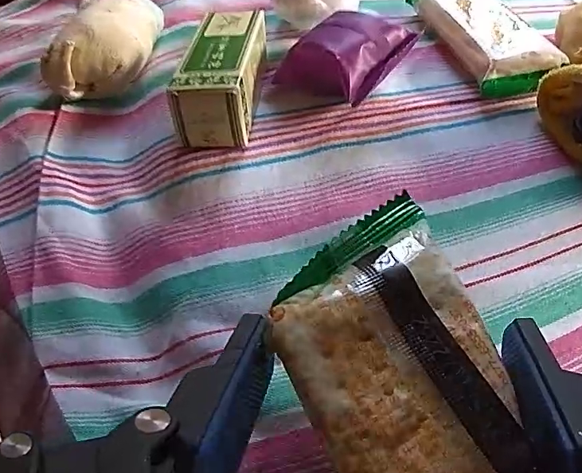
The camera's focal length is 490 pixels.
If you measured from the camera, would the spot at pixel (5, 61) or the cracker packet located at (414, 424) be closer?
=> The cracker packet located at (414, 424)
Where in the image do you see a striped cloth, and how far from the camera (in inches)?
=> (135, 213), 8 inches
